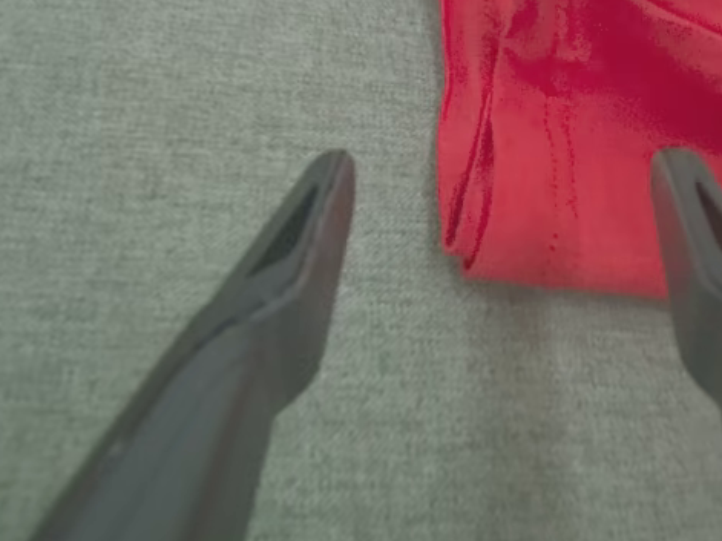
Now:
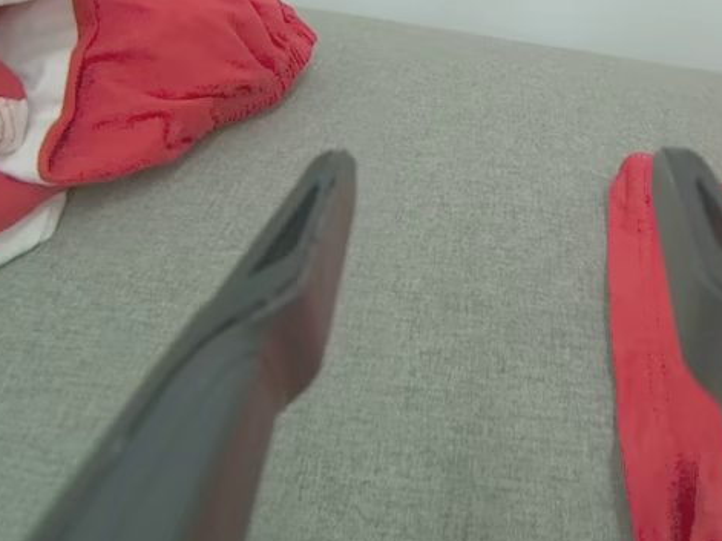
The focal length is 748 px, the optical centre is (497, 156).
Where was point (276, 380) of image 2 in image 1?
on the gripper
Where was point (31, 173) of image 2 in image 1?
out of view
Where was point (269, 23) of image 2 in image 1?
out of view
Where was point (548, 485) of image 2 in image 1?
hidden
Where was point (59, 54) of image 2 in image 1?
out of view
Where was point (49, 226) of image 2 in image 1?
out of view
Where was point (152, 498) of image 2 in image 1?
on the gripper
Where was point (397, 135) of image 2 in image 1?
out of view
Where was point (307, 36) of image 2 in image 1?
out of view
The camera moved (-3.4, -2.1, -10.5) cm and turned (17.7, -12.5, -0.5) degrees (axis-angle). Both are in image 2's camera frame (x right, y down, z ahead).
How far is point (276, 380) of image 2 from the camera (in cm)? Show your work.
Match in image 1: it moves with the camera, so can't triangulate
Depth by eye ~ 8.2 cm
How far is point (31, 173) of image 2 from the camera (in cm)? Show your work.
Match in image 1: out of view, so can't triangulate
Depth by eye ~ 25.0 cm
